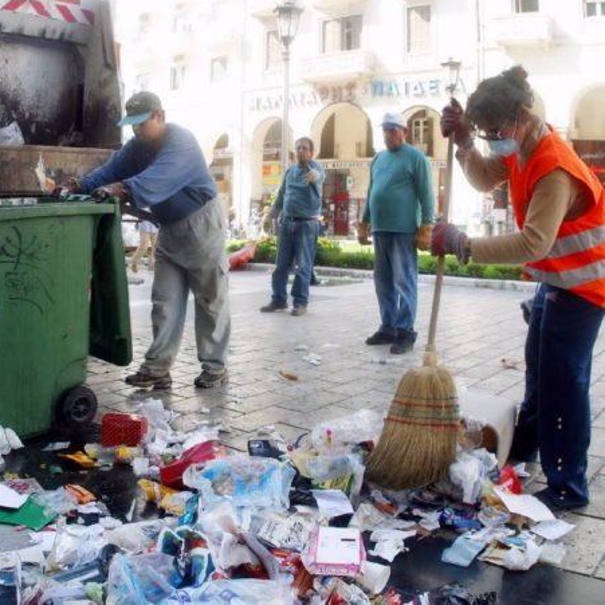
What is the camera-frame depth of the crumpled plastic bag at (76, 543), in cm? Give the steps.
Edge pixels: (46, 558), (106, 543)
Real size across the view ≈ 19.9 cm
Size in the image = √((106 − 46)² + (558 − 543)²) = 62 px
Focal length ≈ 800 px
Depth = focal length × real size / size in the image = 800 × 19.9 / 62 = 256.8 cm
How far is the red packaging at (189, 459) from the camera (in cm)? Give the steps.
Edge pixels: (161, 484), (219, 443)
Real size across the view ≈ 28.6 cm
Size in the image = √((219 − 161)² + (484 − 443)²) = 71 px
Depth = focal length × real size / size in the image = 800 × 28.6 / 71 = 322.3 cm
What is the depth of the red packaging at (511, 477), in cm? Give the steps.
Edge pixels: (510, 465), (510, 492)
Real size across the view ≈ 10.8 cm
Size in the image = 492 − 465 = 27 px
Depth = focal length × real size / size in the image = 800 × 10.8 / 27 = 320.0 cm
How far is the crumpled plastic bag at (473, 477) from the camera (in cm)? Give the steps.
Edge pixels: (474, 449), (474, 504)
Real size across the view ≈ 20.1 cm
Size in the image = 504 − 449 = 55 px
Depth = focal length × real size / size in the image = 800 × 20.1 / 55 = 292.4 cm
